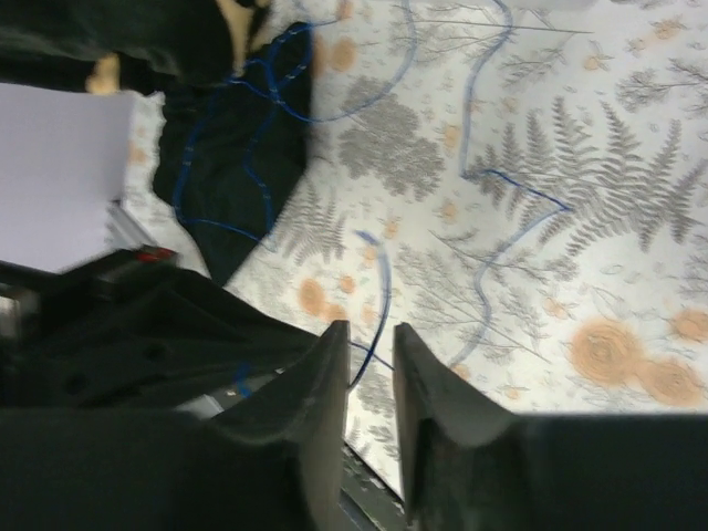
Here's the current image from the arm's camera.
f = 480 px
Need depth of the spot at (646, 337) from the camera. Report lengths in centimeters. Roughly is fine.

29 centimeters

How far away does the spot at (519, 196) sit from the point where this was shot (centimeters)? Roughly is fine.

34 centimeters

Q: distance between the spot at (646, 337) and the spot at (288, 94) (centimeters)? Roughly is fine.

37 centimeters

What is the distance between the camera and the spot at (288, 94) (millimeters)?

467 millimeters

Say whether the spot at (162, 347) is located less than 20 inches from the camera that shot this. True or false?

True

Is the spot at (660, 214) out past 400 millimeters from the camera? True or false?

False

